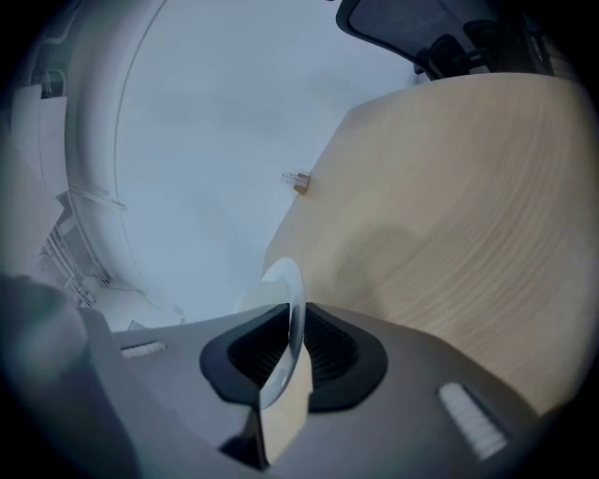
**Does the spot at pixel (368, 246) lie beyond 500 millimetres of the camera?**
Nope.

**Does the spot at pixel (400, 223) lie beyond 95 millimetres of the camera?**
Yep.

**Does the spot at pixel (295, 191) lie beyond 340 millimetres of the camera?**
Yep.

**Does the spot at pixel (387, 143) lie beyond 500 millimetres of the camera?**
Nope.

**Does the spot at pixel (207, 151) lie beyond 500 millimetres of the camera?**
Yep.

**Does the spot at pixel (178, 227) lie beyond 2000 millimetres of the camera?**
Nope.

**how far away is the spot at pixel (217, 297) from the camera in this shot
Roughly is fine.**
1444 millimetres.

